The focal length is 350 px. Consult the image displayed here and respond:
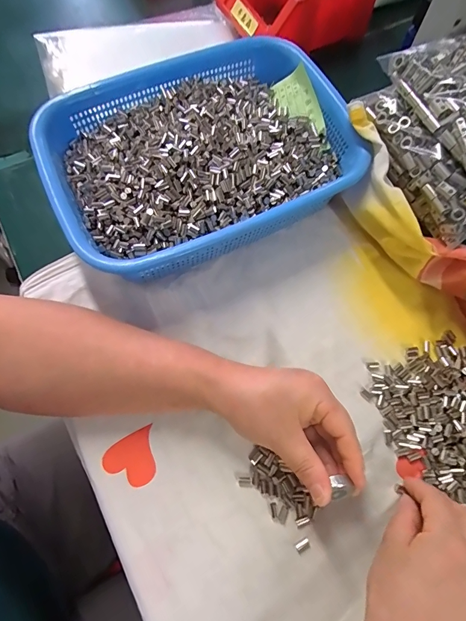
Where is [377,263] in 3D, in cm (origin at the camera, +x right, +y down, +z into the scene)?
(14.7, -4.8, 35.8)

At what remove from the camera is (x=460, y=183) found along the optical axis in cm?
27.7

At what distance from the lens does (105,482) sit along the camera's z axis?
28.8 cm

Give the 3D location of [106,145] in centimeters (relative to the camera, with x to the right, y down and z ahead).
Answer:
(-12.3, -16.1, 34.1)

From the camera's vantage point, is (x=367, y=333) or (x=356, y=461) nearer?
(x=356, y=461)

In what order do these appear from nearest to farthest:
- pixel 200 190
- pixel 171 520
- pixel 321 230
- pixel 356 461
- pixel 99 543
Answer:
pixel 356 461
pixel 171 520
pixel 200 190
pixel 321 230
pixel 99 543

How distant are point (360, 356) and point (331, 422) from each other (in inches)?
3.99

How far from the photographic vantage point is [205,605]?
0.262 metres

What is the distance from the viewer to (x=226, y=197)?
1.070ft

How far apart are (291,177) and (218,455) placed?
0.870ft

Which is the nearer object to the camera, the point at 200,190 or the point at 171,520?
the point at 171,520

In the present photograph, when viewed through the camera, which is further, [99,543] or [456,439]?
[99,543]

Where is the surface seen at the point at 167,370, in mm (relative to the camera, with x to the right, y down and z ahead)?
(-49, 45, 260)

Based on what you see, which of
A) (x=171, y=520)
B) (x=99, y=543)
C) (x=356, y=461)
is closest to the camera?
(x=356, y=461)

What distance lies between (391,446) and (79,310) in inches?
11.36

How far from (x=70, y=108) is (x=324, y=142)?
0.833ft

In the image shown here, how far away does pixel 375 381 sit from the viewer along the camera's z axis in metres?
0.322

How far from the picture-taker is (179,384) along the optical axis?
0.853 feet

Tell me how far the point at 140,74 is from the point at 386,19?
0.368 metres

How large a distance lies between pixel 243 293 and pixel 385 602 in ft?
0.827

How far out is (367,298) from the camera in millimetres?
345

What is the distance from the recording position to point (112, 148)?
34.2cm

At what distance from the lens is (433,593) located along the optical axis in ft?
0.686
